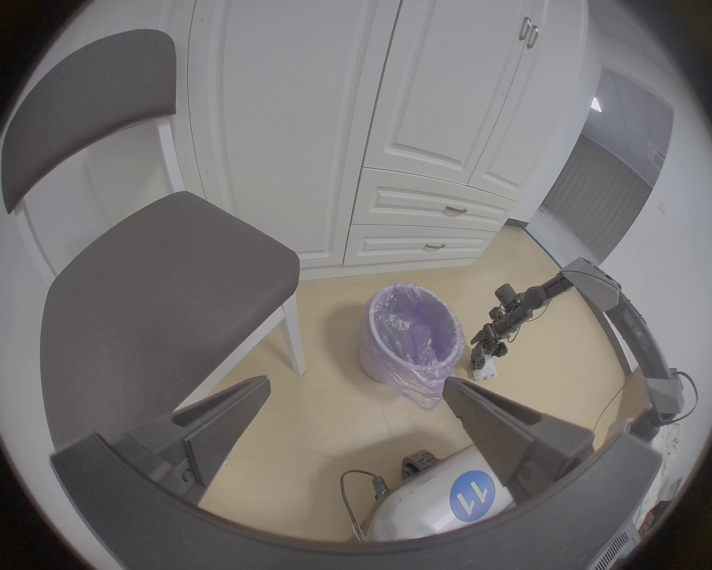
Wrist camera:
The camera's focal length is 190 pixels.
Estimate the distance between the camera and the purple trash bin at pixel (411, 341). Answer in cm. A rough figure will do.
Looking through the camera, the purple trash bin at pixel (411, 341) is about 40 cm away.
